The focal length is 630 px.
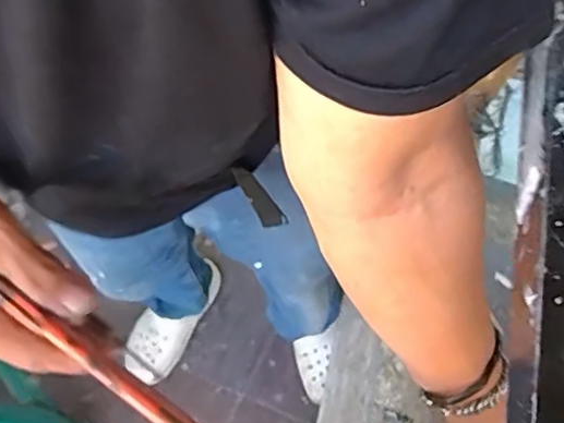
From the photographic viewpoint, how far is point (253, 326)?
4.262ft

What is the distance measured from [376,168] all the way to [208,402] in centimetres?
107.4

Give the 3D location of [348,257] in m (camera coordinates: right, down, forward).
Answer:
(0.035, 0.023, 0.318)

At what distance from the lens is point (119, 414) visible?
1.272m

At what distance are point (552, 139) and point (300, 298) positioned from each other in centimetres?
62.1

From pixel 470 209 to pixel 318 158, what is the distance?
0.086 metres

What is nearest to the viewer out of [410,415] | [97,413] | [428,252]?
[428,252]

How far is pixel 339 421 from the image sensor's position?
85.2 cm

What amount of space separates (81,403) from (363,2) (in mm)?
1206

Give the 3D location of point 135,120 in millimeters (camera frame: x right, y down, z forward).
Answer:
(-66, -42, 311)

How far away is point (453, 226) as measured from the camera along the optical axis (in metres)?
0.305

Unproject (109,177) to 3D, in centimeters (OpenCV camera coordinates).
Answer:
(-10.0, -2.0, 40.3)

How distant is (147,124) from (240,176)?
20.4 centimetres

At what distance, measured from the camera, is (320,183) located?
288 mm

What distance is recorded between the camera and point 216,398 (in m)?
1.256

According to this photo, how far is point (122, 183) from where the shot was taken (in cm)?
41.9

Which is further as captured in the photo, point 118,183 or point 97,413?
point 97,413

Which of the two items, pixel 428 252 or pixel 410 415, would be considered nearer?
pixel 428 252

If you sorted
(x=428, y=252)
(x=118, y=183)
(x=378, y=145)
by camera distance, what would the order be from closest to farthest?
(x=378, y=145)
(x=428, y=252)
(x=118, y=183)

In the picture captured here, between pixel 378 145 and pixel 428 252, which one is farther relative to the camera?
pixel 428 252

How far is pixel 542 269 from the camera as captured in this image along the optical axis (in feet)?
0.635

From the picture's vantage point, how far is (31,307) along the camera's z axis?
34.9 centimetres
